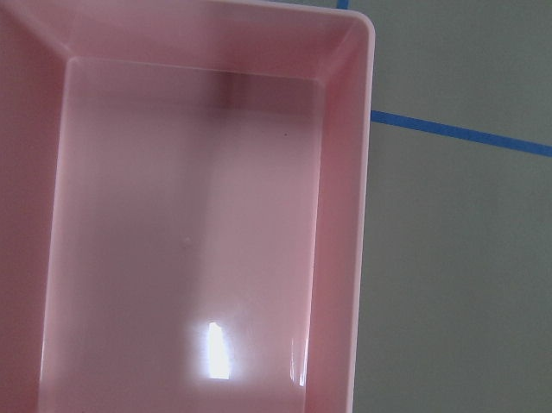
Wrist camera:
Q: I need the actual distance from the spot at pixel (70, 334) to the spot at pixel (303, 398), not the on-screen one. Answer in cm. Digits only.
A: 20.3
Q: Check the photo: how much farther is the spot at pixel (479, 302) than the spot at pixel (261, 15) in cm? Digits only.
A: 10.3
Q: Work out how far the spot at pixel (261, 15) is from the spot at pixel (352, 393). Answer in cm. Digits only.
A: 25.0
